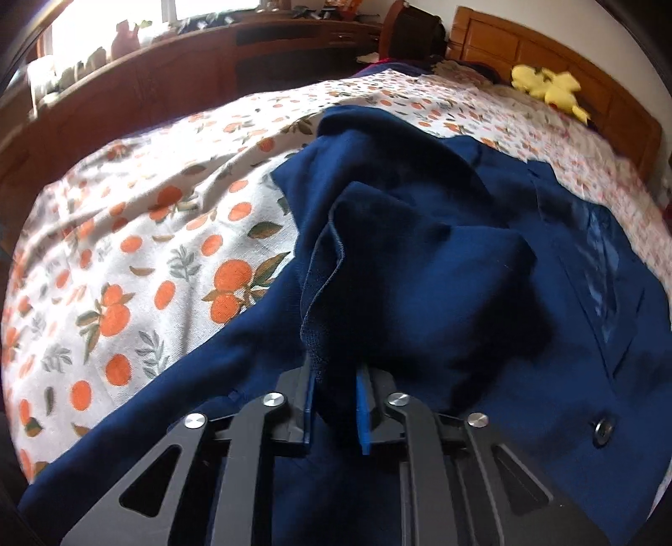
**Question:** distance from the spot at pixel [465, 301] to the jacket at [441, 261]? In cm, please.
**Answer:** 2.7cm

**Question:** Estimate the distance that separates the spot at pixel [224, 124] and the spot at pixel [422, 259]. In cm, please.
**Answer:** 39.0cm

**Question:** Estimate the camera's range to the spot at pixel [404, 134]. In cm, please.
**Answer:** 16.7cm

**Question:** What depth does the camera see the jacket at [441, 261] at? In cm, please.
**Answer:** 12.9cm

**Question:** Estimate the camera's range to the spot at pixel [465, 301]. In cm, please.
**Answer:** 11.2cm

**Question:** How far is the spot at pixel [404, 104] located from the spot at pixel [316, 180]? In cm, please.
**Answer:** 33.1cm

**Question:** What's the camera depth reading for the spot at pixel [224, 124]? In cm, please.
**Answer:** 33.1cm

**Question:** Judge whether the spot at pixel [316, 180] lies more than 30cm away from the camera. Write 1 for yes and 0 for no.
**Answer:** 0

